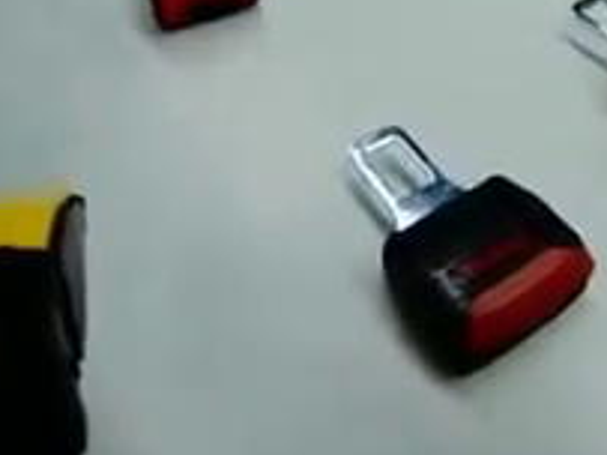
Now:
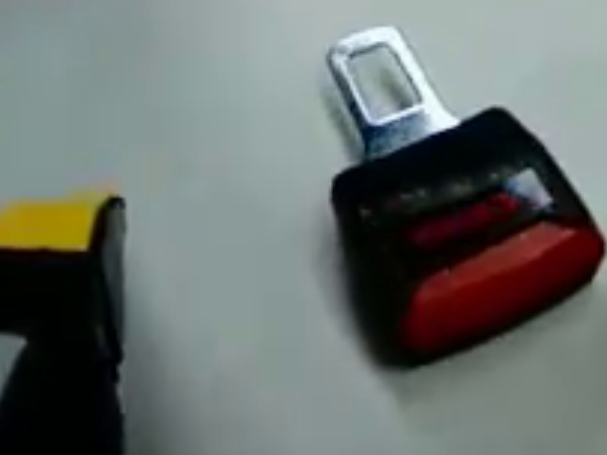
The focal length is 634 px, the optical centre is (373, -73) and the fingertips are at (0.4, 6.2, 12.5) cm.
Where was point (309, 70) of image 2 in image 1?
[331, 165]
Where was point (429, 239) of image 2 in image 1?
[469, 271]
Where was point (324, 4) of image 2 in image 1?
[321, 111]
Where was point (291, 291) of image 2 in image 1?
[350, 335]
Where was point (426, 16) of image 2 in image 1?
[413, 114]
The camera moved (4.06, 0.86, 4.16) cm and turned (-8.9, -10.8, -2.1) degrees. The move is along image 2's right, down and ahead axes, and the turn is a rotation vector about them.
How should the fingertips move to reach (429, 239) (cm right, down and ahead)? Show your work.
In image 1: (469, 271)
Lens distortion: large, but it has little effect on this depth
Without the rotation = (469, 271) rotated by (8.9, 10.8, 2.1) degrees = (574, 169)
Parallax in x = 574 - 429 = 145 px
Pixels from centre = 574 - 373 = 201 px
Depth = (focal length * move right - pixels from centre * move ahead) / parallax = (634 * 4.06 - 201 * 4.16) / 145 = (2574.04 - 836.16) / 145 = 1737.88 / 145 = 12.0 cm
Right of the camera: about 1.1 cm
Down from the camera: about 6.5 cm
Offset = (right, down, depth) - fingertips = (1.1, 6.5, 12.0) - (0.4, 6.2, 12.5) = (0.7, 0.3, -0.5) cm
If I closed now, would that point be between the fingertips? yes
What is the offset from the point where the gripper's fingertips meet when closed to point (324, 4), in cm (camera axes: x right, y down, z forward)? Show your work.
In image 1: (321, 111)
Lens distortion: small
Without the rotation = (321, 111) rotated by (8.9, 10.8, 2.1) degrees = (436, 8)
Parallax in x = 436 - 324 = 112 px
Pixels from centre = 436 - 373 = 63 px
Depth = (focal length * move right - pixels from centre * move ahead) / parallax = (634 * 4.06 - 63 * 4.16) / 112 = (2574.04 - 262.08) / 112 = 2311.96 / 112 = 20.6 cm
Right of the camera = (x - centre x) * depth / focal length = (324 - 373) * 20.6 / 634 = -1.6 cm
Down from the camera = (y - centre y) * depth / focal length = (4 - (-73)) * 20.6 / 634 = 2.5 cm
Offset = (right, down, depth) - fingertips = (-1.6, 2.5, 20.6) - (0.4, 6.2, 12.5) = (-2.0, -3.7, 8.1) cm
If I closed now, would that point be between the fingertips? no
